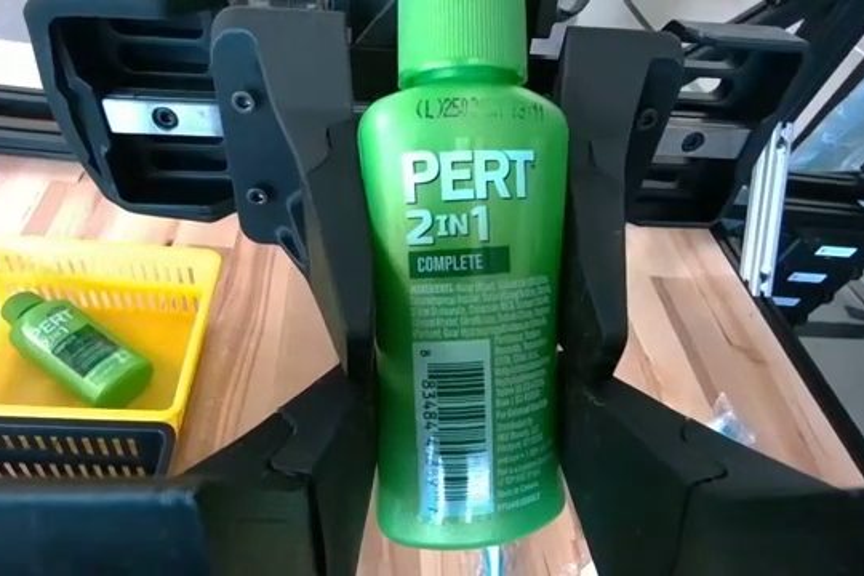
Find the depth of the green bottle.
(A) 16cm (B) 29cm
=> B
In which direction and by how much should the end effector translate sideways to align with the green bottle?
(A) right 21cm (B) left 21cm
=> B
